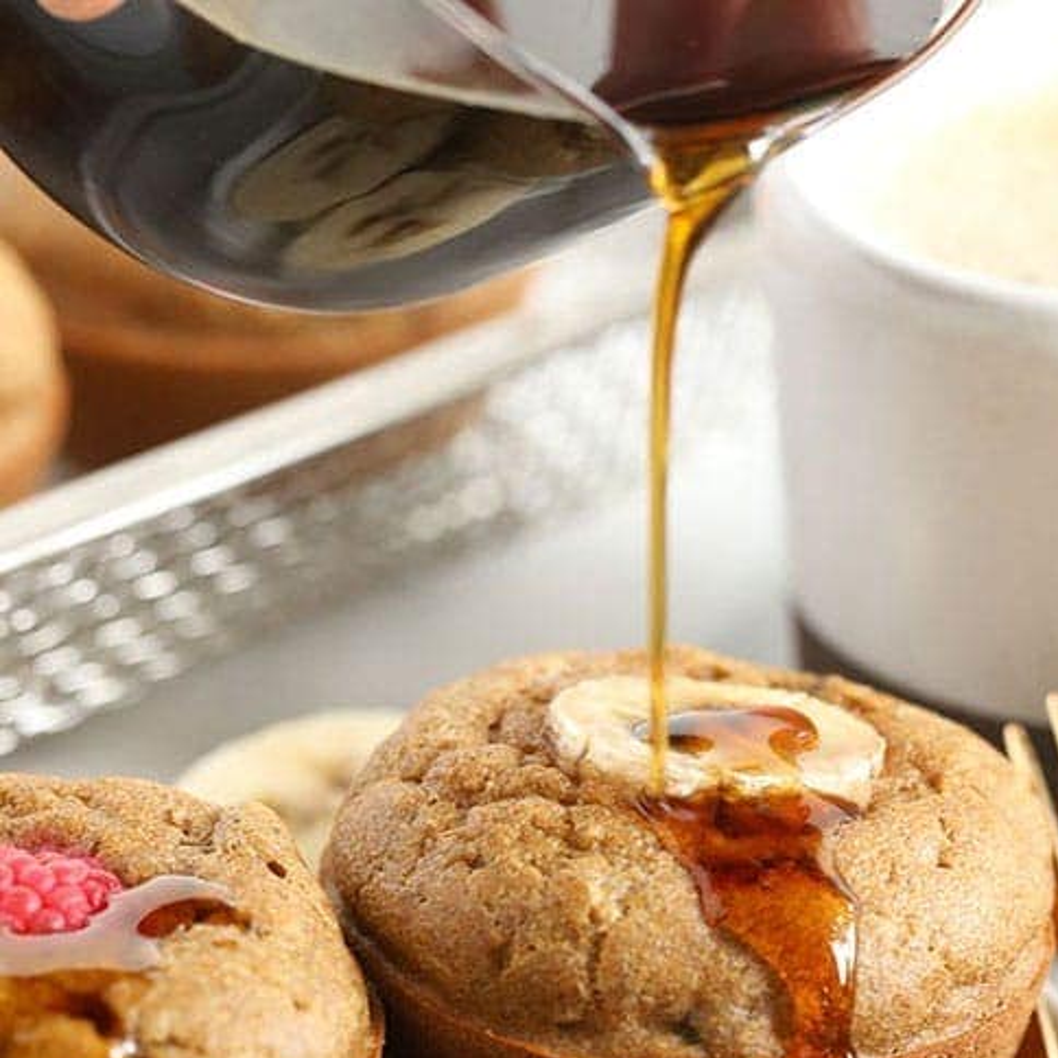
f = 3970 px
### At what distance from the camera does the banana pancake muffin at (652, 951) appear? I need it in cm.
35.5 cm

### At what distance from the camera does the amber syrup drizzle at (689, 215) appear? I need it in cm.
34.8 cm

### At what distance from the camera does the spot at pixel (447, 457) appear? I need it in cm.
51.7 cm

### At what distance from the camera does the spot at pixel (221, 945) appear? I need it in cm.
34.4 cm

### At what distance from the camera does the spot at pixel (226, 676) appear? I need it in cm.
49.5 cm

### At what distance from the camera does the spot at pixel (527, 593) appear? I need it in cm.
52.2 cm

